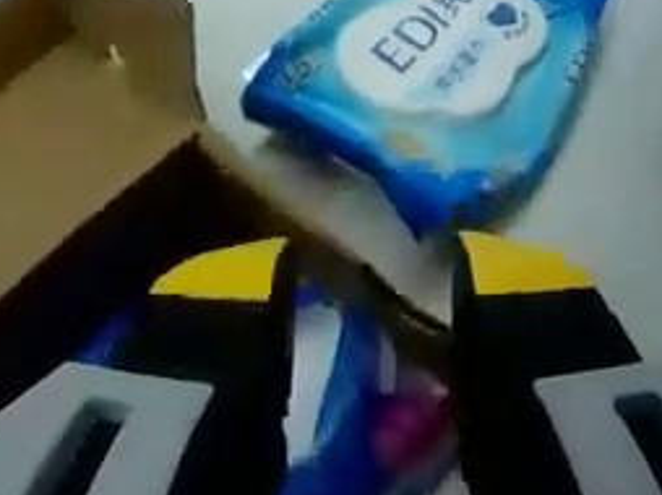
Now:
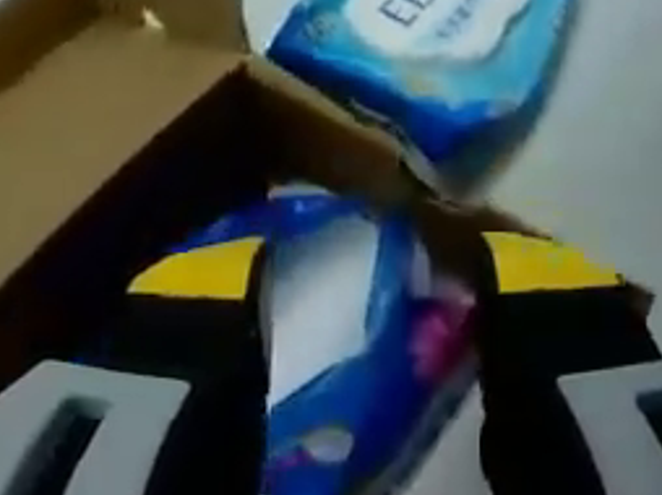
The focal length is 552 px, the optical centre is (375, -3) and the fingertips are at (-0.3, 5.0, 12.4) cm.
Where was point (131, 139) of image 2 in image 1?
[88, 201]
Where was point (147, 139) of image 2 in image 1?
[101, 205]
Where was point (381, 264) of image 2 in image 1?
[341, 361]
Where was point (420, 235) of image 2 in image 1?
[386, 330]
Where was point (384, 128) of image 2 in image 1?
[361, 200]
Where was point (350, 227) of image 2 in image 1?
[313, 311]
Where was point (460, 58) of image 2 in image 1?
[459, 114]
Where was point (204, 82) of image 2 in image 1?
[157, 150]
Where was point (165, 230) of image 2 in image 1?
[124, 297]
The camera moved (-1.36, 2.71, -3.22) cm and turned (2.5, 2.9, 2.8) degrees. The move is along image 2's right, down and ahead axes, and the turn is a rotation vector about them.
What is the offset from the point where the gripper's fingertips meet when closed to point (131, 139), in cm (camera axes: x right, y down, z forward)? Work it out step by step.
Match in image 1: (88, 201)
Lens distortion: too large to triangulate
Estimated depth ≈ 15.8 cm
Right of the camera ≈ -7.7 cm
Down from the camera ≈ 4.5 cm
Offset = (right, down, depth) - fingertips = (-7.7, 4.5, 15.8) - (-0.3, 5.0, 12.4) = (-7.4, -0.5, 3.4) cm
Would closing now pinch that exact spot? no
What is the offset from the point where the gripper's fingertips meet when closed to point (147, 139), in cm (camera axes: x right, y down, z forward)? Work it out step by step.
Match in image 1: (101, 205)
Lens distortion: too large to triangulate
Estimated depth ≈ 15.5 cm
Right of the camera ≈ -7.0 cm
Down from the camera ≈ 4.3 cm
Offset = (right, down, depth) - fingertips = (-7.0, 4.3, 15.5) - (-0.3, 5.0, 12.4) = (-6.7, -0.7, 3.1) cm
Would closing now pinch that exact spot? no
